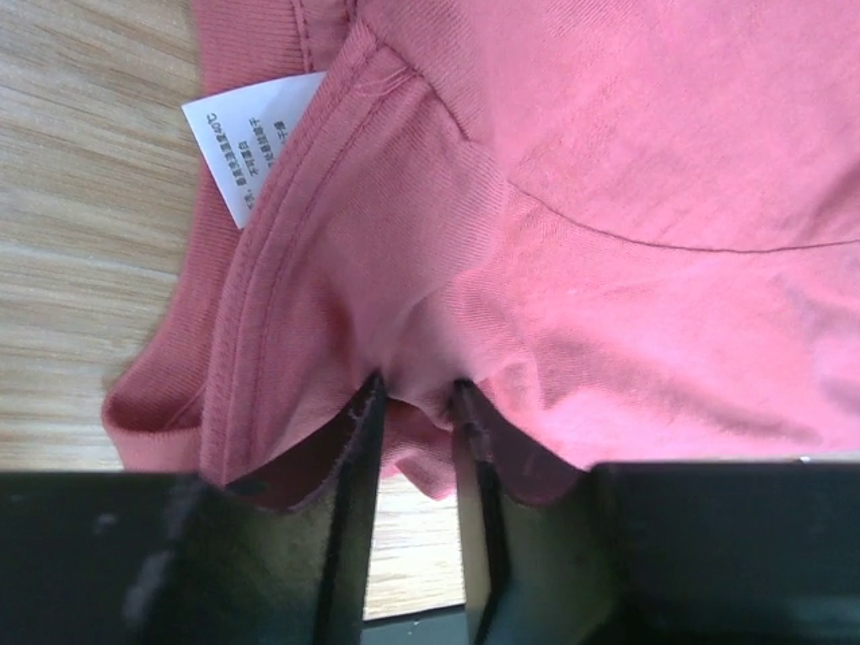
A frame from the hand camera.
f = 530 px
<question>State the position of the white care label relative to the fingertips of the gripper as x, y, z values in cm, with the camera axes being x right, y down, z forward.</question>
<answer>-3.3, -5.6, -4.8</answer>
